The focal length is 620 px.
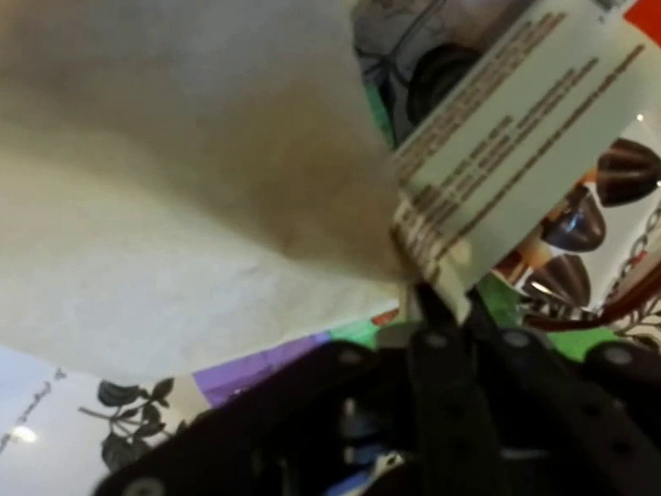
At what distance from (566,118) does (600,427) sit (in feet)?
0.265

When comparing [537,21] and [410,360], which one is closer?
[410,360]

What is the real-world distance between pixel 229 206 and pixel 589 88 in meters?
0.093

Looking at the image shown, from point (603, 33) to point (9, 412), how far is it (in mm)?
218

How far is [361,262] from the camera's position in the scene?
6.24 inches

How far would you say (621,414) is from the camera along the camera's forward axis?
9.7 centimetres

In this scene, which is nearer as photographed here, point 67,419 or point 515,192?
point 515,192

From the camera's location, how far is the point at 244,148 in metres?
0.160

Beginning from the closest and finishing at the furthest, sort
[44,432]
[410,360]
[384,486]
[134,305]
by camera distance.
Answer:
[384,486] → [410,360] → [134,305] → [44,432]

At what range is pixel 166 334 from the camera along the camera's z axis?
0.168 m

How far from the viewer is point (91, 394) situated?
230 mm

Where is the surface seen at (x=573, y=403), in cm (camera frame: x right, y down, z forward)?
(3.9, 2.5, 9.9)

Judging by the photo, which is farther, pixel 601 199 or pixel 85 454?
pixel 85 454

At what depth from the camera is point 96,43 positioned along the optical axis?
0.148 meters

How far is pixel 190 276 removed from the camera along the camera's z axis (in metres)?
0.164

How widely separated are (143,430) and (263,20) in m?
0.164

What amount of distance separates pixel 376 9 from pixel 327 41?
1.9 centimetres

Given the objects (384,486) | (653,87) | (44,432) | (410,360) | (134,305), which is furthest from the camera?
(44,432)

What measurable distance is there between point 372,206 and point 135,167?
0.201 feet

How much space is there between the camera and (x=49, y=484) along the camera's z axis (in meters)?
0.221

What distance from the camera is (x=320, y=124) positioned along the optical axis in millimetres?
159

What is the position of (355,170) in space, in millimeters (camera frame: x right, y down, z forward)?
(6, -20, 161)

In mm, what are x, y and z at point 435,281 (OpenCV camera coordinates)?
(26, 8, 155)
